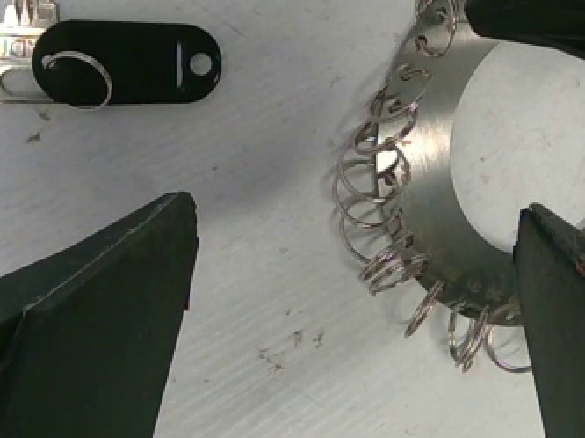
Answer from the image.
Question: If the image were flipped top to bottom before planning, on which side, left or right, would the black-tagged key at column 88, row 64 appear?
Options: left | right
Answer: left

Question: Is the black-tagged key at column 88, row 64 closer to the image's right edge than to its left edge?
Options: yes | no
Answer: no

